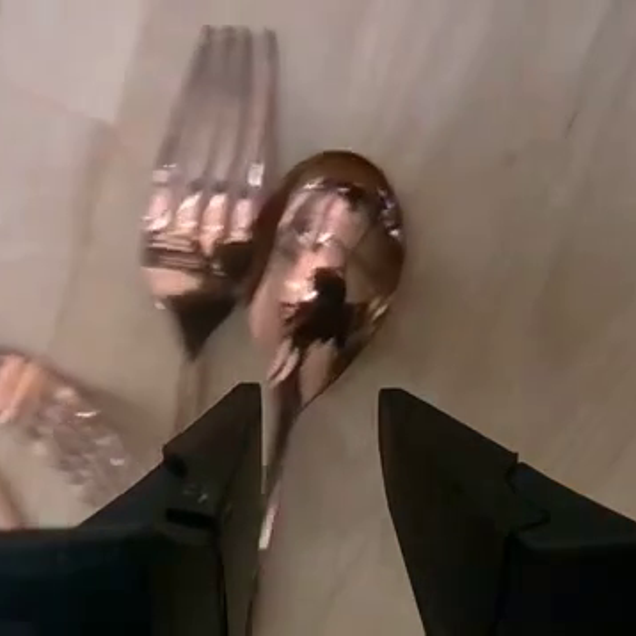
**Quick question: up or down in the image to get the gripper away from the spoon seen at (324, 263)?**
down

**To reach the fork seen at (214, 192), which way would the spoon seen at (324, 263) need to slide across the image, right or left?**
left

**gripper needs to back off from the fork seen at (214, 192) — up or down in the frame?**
down

